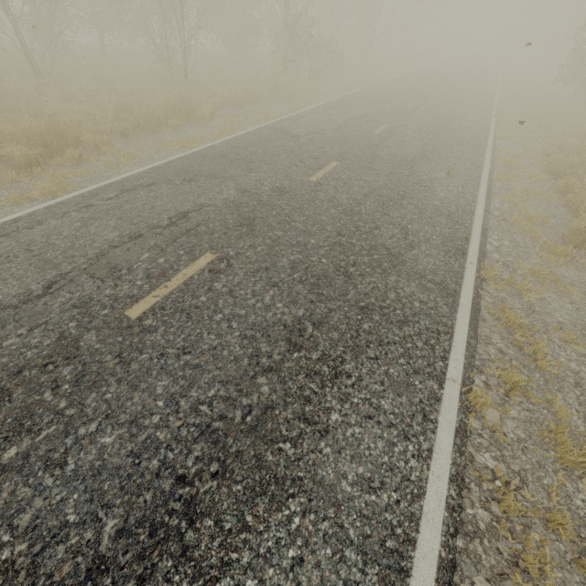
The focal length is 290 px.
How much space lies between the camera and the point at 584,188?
7840 mm

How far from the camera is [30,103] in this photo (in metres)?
9.30

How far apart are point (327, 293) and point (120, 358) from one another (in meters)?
2.60

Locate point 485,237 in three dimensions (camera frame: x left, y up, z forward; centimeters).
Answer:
(-387, 111, 588)

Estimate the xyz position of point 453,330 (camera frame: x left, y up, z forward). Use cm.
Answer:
(-212, -50, 387)

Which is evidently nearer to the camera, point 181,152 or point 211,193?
point 211,193

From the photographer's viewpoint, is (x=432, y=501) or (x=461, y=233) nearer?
(x=432, y=501)

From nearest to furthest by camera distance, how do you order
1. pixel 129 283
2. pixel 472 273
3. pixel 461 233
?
pixel 129 283
pixel 472 273
pixel 461 233

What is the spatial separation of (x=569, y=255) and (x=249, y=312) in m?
6.21

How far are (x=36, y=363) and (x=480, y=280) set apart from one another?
6.05 meters

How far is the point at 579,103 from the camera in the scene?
17984 mm

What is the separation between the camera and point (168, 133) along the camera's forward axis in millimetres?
9406

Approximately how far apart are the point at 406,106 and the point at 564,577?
53.2 feet

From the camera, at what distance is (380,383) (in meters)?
3.18

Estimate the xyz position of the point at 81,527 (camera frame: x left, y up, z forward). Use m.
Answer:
(1.51, -1.68, 2.10)

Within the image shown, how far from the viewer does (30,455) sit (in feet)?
7.84

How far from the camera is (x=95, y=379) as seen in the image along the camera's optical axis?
2898 mm

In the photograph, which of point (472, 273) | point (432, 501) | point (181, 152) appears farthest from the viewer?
point (181, 152)

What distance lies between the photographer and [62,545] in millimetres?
2021

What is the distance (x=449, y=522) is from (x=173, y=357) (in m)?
2.92

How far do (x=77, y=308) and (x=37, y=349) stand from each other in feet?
2.02

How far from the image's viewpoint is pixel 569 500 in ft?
8.80

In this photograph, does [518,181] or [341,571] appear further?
[518,181]
